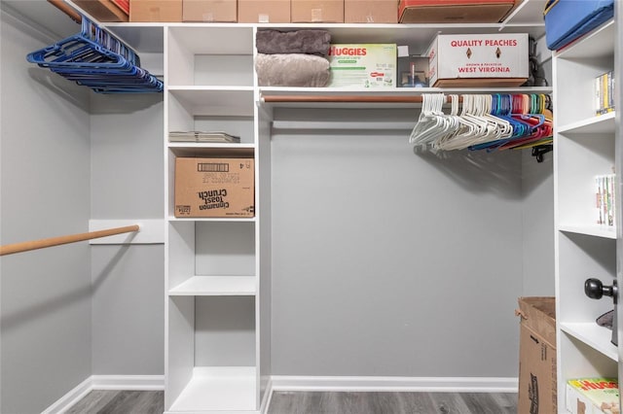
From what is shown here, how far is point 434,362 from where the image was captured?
219cm

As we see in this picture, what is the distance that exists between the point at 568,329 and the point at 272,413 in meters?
1.53

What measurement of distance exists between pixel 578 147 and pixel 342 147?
123cm

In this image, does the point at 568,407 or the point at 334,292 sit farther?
the point at 334,292

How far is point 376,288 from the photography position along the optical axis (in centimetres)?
220

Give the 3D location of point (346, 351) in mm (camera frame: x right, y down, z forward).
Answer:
(221, 924, 2199)

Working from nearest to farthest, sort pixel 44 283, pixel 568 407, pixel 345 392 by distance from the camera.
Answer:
1. pixel 568 407
2. pixel 44 283
3. pixel 345 392

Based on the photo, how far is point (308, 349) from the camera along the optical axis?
2.20m

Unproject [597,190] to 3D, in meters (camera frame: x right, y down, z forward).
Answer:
(1.04, -0.06, 1.25)

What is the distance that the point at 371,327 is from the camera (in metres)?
2.20

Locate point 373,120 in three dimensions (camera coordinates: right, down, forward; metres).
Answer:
(0.39, -0.55, 2.19)

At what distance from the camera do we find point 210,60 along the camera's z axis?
7.18 feet

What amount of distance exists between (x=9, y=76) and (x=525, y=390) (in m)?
2.79

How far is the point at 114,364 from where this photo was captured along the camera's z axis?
7.16ft

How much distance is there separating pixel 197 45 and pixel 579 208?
2.06 metres

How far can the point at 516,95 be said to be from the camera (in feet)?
5.53

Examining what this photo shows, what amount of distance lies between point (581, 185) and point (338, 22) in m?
1.31

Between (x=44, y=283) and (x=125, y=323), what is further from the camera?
(x=125, y=323)

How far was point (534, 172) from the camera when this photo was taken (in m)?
2.04

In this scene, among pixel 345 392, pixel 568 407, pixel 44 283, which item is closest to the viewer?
pixel 568 407

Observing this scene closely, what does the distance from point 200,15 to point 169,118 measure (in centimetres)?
55

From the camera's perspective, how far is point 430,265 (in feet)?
7.20

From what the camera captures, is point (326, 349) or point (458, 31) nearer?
point (458, 31)
